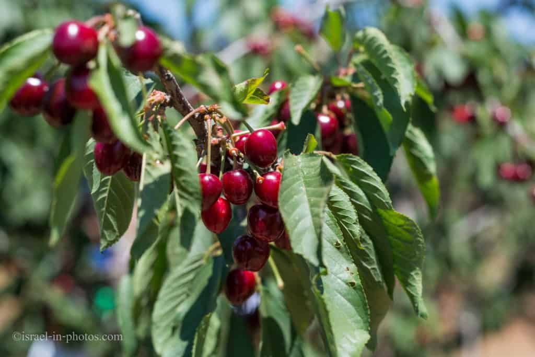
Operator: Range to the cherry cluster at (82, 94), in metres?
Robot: The cherry cluster at (82, 94) has a depth from the camera of 0.373 metres.
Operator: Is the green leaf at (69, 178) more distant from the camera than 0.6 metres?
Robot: No
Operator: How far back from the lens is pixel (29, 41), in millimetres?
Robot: Seen from the camera, pixel (29, 41) lies at a depth of 388 millimetres.
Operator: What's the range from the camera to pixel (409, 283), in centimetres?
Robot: Pixel (409, 283) lies at roughly 48.8 centimetres from the camera.
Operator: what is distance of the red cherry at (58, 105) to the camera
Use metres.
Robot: The camera is separated from the red cherry at (58, 105) by 0.394 metres.
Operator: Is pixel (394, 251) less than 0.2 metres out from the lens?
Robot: No
